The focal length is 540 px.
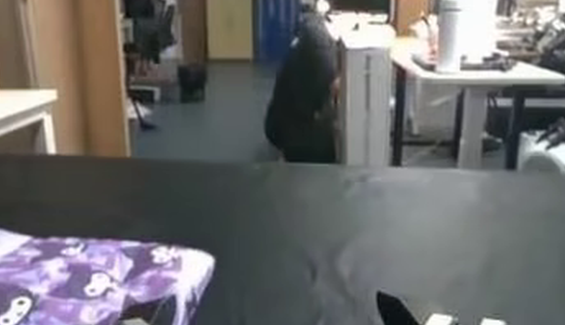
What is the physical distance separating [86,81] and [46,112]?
118.8cm

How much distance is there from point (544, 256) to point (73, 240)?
1.364 feet

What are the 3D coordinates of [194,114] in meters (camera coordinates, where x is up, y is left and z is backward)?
(0.427, 0.787, -4.796)

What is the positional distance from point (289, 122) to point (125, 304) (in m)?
2.56

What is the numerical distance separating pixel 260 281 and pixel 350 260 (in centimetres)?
8.9

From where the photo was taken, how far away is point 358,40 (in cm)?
154.9

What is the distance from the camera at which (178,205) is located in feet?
2.01

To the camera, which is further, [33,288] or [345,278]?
[345,278]

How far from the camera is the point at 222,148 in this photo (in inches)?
149.34

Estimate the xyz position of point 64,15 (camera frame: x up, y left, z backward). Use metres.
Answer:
(0.655, 0.973, -2.379)

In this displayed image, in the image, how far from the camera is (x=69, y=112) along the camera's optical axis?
2455 millimetres

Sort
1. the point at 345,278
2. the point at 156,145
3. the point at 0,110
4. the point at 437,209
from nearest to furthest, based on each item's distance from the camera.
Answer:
the point at 345,278
the point at 437,209
the point at 0,110
the point at 156,145

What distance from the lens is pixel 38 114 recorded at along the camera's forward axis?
1.37 meters

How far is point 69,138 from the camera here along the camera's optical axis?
2460mm

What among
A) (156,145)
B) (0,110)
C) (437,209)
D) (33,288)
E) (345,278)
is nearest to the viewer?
(33,288)

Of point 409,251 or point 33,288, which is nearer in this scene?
point 33,288

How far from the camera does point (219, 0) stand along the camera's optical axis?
21.538ft

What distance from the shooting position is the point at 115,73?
2.34m

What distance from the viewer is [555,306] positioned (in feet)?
1.38

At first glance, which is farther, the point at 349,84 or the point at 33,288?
the point at 349,84

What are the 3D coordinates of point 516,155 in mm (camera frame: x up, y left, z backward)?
(31, -1041, -2472)

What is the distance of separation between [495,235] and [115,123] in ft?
6.98

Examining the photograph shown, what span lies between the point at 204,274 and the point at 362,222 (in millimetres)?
206
